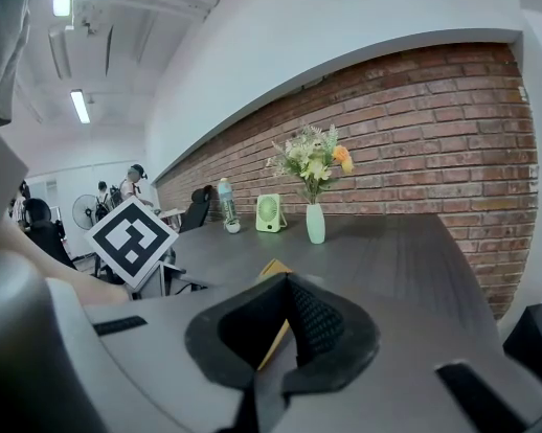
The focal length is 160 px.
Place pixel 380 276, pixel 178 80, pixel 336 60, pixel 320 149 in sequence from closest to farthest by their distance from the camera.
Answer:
pixel 380 276, pixel 320 149, pixel 336 60, pixel 178 80

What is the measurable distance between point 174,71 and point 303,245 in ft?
8.721

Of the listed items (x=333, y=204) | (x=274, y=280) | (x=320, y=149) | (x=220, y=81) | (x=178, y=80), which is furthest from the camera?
(x=178, y=80)

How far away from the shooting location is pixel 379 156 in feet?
1.735

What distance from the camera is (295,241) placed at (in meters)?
0.538

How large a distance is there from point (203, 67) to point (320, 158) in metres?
1.491

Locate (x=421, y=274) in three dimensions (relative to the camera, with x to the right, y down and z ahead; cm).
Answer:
(28.7, 12.4, 22.3)

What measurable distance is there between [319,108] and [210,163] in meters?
1.152

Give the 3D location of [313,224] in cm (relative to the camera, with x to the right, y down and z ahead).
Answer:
(12.8, 2.5, 46.8)

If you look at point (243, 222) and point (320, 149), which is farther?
point (243, 222)

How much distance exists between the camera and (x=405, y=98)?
37.9cm

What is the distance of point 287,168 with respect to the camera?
16.07 inches

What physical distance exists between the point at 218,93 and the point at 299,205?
983 mm

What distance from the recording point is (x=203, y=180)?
5.401ft

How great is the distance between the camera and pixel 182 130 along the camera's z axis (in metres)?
1.473

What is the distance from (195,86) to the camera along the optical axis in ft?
3.702

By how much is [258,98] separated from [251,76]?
0.158 metres

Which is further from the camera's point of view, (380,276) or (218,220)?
(218,220)

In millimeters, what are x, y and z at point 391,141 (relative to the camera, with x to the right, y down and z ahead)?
(477, -292, 476)

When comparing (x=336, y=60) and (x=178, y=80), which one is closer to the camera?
(x=336, y=60)

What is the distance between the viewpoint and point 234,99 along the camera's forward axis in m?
0.827

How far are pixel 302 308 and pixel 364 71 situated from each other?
0.840 m

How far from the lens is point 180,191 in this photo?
7.646 ft
